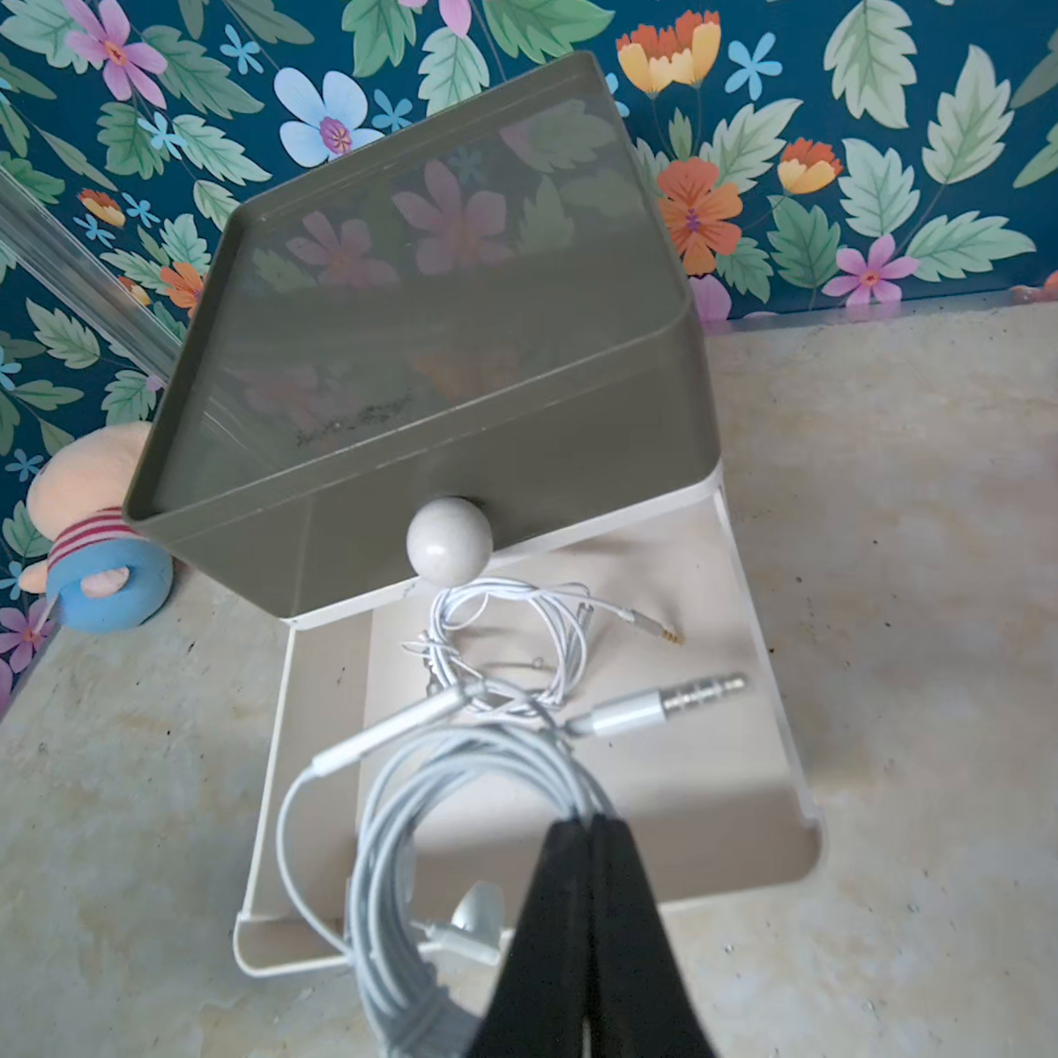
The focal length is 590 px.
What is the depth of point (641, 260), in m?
0.189
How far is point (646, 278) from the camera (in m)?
0.183
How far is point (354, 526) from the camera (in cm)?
20.4
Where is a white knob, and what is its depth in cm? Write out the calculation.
Position in the image: (448, 541)
Edges: (406, 542), (492, 542)
Span in pixels = 492 − 406 = 86 px
Physical span ≈ 2.7 cm
Depth = focal length × physical span / span in pixels = 590 × 2.7 / 86 = 18.5 cm
